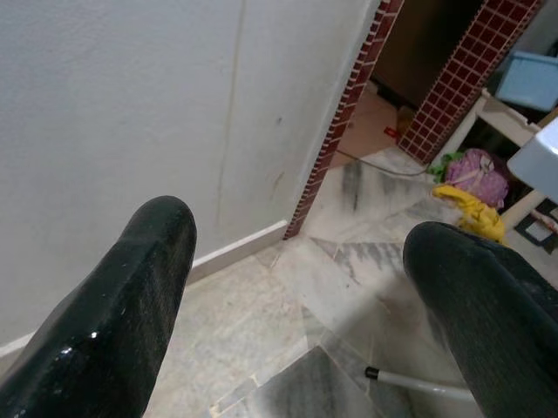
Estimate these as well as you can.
The segment joining the white skirting board at [236, 248] and the grey marbled floor tiles at [289, 347] has a length of 294 millimetres.
Seen from the camera, of pixel [234, 164] and the grey marbled floor tiles at [289, 347] the further one is the grey marbled floor tiles at [289, 347].
From where the picture was taken, the white skirting board at [236, 248] is about 977 millimetres away.
From the camera's viewpoint, the farther of pixel [475, 257] and pixel [269, 109] is pixel [269, 109].
Measured from the camera, pixel [449, 400] is 926 millimetres away.
